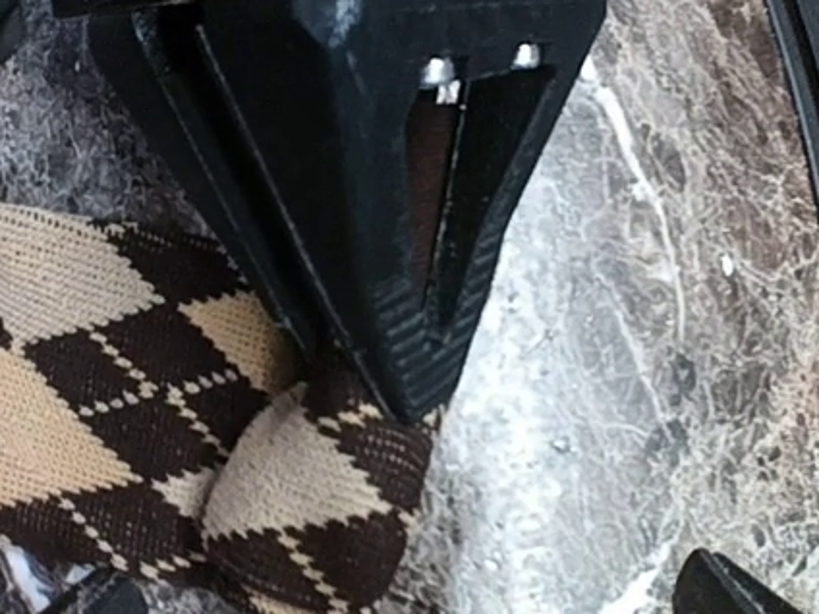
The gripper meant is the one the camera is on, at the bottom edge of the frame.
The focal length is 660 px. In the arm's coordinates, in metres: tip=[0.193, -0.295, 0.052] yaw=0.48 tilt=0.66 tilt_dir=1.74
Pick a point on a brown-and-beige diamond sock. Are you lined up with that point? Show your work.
Brown-and-beige diamond sock: at (72, 389)
Where the gripper would land if lowered straight down: (395, 585)
Offset right in the picture ≈ -0.060 m
Offset up in the picture ≈ 0.034 m
Picture right, in the arm's axes = (cos(yaw), sin(yaw)) = (cos(0.48), sin(0.48)) = (0.887, 0.462)
Picture up, in the arm's axes = (-sin(yaw), cos(yaw)) = (-0.462, 0.887)
Move = offset right * picture right + offset up * picture up = -0.060 * (0.887, 0.462) + 0.034 * (-0.462, 0.887) = (-0.069, 0.002) m
New position = tip + move = (0.193, -0.295) + (-0.069, 0.002) = (0.124, -0.293) m
Length of the move = sqrt((-0.069)^2 + 0.002^2) = 0.069 m
Lined up (within 0.02 m)? 0.069 >= 0.02, so no
